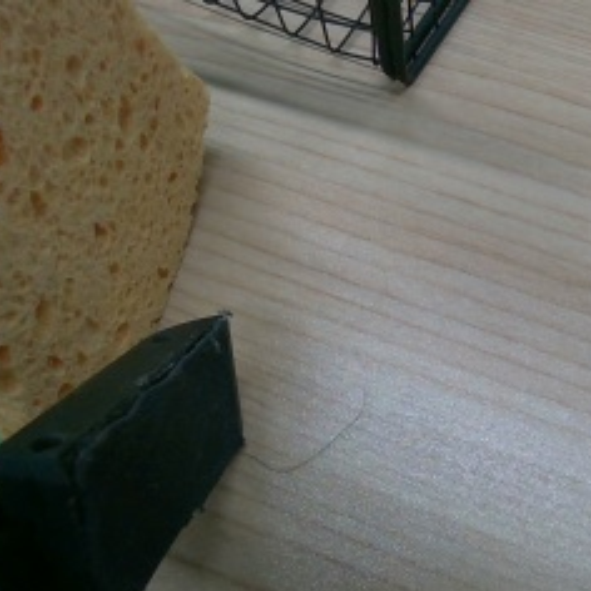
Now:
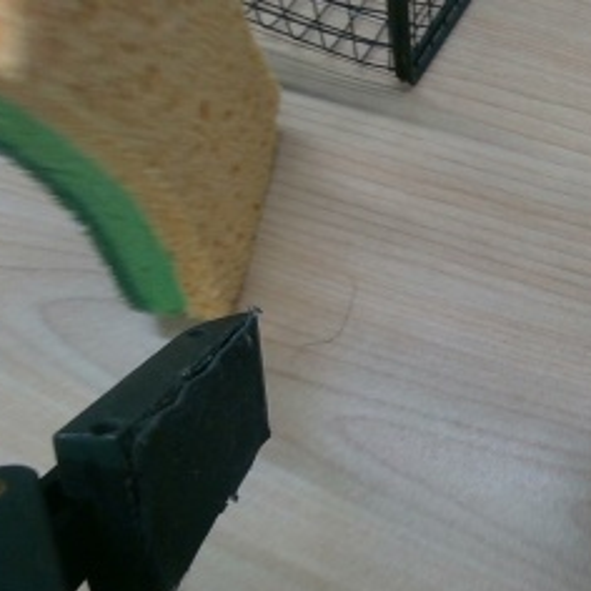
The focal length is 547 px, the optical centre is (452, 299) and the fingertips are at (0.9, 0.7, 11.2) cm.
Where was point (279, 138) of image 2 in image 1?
[210, 163]
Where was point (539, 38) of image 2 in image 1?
[587, 18]
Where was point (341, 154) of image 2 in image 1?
[299, 187]
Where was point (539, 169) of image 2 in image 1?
[586, 212]
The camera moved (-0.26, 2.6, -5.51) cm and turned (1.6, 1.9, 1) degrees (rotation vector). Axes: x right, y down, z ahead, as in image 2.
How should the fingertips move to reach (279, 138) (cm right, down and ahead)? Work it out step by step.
Same point in image 1: (210, 163)
Lens distortion: small
Without the rotation = (210, 163) rotated by (-1.6, -1.9, -1) degrees = (187, 182)
Disparity in x = 187 - 279 = -92 px
Pixels from centre = 187 - 452 = -265 px
Depth = (focal length * move right - pixels from centre * move ahead) / disparity = (547 * (-0.26) - (-265) * (-5.51)) / (-92) = (-142.22 - 1460.15) / (-92) = -1602.37 / (-92) = 17.4 cm
Right of the camera = (x - centre x) * depth / focal length = (279 - 452) * 17.4 / 547 = -5.5 cm
Down from the camera = (y - centre y) * depth / focal length = (138 - 299) * 17.4 / 547 = -5.1 cm
Offset = (right, down, depth) - fingertips = (-5.5, -5.1, 17.4) - (0.9, 0.7, 11.2) = (-6.4, -5.8, 6.2) cm
If I closed now, would that point be between the fingertips? no
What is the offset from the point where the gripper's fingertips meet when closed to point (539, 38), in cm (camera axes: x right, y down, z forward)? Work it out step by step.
Same point in image 1: (587, 18)
Lens distortion: small
Without the rotation = (587, 18) rotated by (-1.6, -1.9, -1) degrees = (562, 37)
Disparity in x = 562 - 539 = 23 px
Pixels from centre = 562 - 452 = 110 px
Depth = (focal length * move right - pixels from centre * move ahead) / disparity = (547 * (-0.26) - 110 * (-5.51)) / 23 = (-142.22 - (-606.1)) / 23 = 463.88 / 23 = 20.2 cm
Right of the camera = (x - centre x) * depth / focal length = (539 - 452) * 20.2 / 547 = 3.2 cm
Down from the camera = (y - centre y) * depth / focal length = (38 - 299) * 20.2 / 547 = -9.6 cm
Offset = (right, down, depth) - fingertips = (3.2, -9.6, 20.2) - (0.9, 0.7, 11.2) = (2.3, -10.3, 9.0) cm
If I closed now, would that point be between the fingertips? no
